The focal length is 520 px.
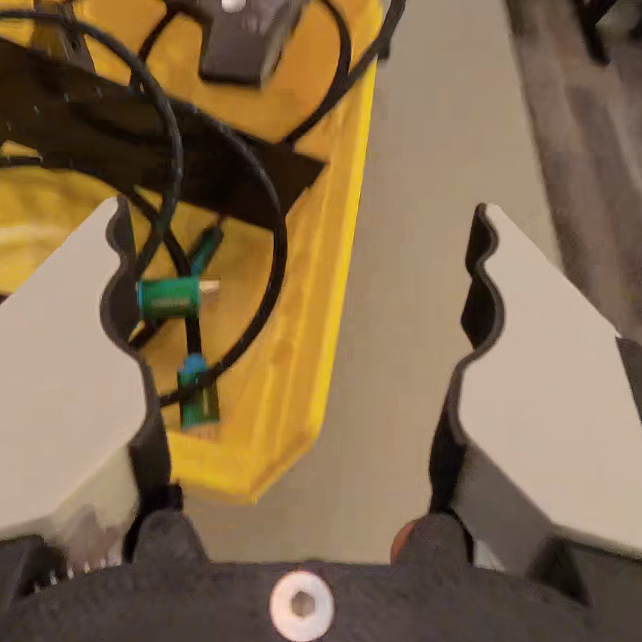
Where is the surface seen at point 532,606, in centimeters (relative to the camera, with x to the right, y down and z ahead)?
(2.0, 2.6, 5.5)

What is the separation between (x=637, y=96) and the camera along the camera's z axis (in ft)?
6.639

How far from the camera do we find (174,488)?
21.7 cm

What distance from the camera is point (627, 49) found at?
2.183 m

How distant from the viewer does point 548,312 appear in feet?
0.310

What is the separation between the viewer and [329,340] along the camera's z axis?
18.0cm

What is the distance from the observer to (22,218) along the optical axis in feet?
0.849

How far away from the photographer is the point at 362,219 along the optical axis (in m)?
0.341

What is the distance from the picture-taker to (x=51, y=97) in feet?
0.742

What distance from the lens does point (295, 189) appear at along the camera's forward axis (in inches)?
10.23
